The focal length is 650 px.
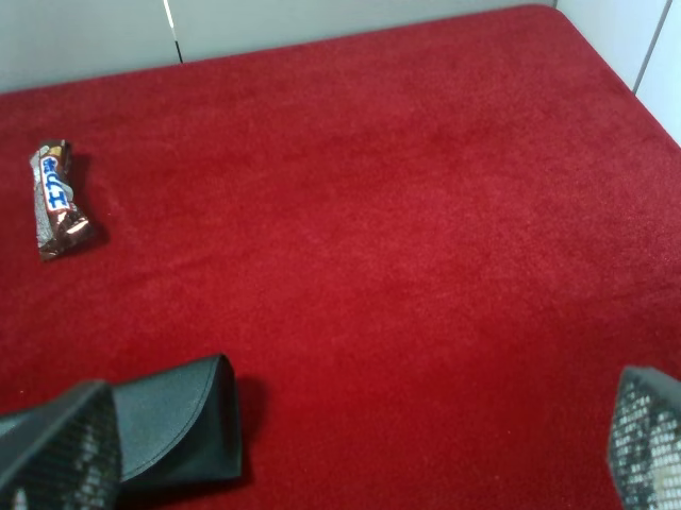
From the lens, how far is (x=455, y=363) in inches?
16.62

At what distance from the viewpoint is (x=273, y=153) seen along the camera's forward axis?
55.6 centimetres

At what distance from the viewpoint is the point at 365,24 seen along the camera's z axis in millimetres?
669

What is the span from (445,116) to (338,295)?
21.7cm

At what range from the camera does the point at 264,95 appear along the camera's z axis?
607 mm

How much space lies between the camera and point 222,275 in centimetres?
47.4

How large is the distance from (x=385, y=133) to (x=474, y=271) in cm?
16.5

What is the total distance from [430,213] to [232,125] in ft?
0.655

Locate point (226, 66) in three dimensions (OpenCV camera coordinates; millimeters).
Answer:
(-114, -185, 636)

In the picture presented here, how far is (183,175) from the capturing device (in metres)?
0.541

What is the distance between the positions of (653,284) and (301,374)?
254 mm

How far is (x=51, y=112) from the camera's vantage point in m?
0.597

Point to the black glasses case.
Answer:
[175,435]

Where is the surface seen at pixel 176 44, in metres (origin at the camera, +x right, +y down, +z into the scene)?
(-0.163, -0.206, 0.636)

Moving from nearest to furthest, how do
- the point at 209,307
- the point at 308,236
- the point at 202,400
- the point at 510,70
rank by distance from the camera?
the point at 202,400 < the point at 209,307 < the point at 308,236 < the point at 510,70

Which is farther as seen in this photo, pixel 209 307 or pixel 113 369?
pixel 209 307

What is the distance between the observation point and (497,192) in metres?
0.519

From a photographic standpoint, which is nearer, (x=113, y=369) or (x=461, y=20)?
(x=113, y=369)
